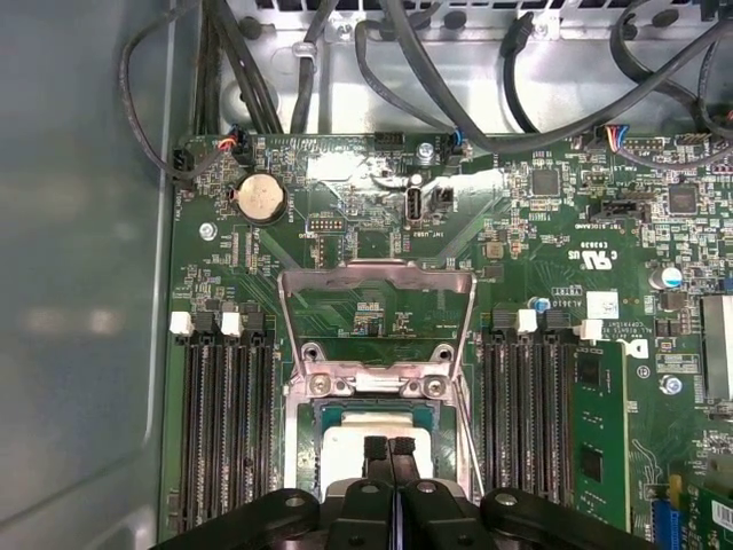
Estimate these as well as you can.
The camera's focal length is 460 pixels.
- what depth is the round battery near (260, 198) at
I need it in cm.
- Approx. 19.2 cm.
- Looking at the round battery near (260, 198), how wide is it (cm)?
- Approx. 1.9 cm.
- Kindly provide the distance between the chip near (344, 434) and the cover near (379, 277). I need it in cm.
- Approx. 6.5 cm.
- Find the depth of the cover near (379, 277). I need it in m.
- Approx. 0.191 m.
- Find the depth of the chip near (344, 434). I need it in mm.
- Approx. 180 mm.
